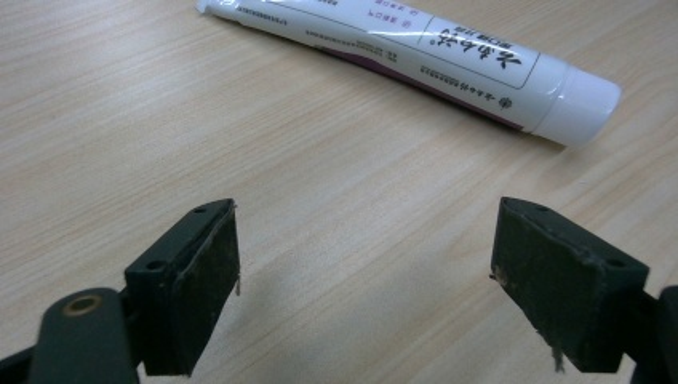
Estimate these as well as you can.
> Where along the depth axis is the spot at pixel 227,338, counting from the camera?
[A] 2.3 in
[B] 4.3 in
[B] 4.3 in
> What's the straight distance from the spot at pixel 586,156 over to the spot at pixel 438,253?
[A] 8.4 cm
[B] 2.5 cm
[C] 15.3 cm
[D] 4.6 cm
[A] 8.4 cm
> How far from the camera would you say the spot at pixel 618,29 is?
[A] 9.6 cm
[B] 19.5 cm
[B] 19.5 cm
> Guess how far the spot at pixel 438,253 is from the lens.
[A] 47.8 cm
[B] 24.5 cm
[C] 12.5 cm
[C] 12.5 cm
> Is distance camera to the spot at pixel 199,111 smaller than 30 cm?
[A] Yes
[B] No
[A] Yes
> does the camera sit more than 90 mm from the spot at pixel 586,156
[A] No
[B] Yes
[B] Yes
